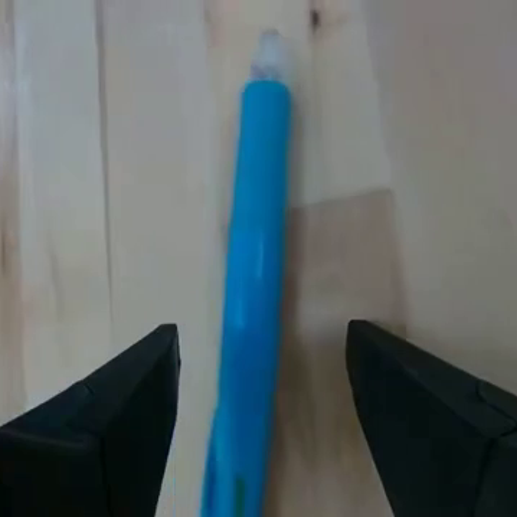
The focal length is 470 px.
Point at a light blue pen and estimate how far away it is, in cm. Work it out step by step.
Pixel: (242, 422)
Edge pixels: (226, 273), (282, 278)
Apparent size = √((282 - 226)² + (278 - 273)²) = 56 px
Real size ≈ 1.4 cm
Depth = focal length × real size / apparent size = 470 × 1.4 / 56 = 11.8 cm
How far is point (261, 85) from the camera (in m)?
0.117
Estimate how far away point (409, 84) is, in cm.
10.8
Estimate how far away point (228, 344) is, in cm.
11.3
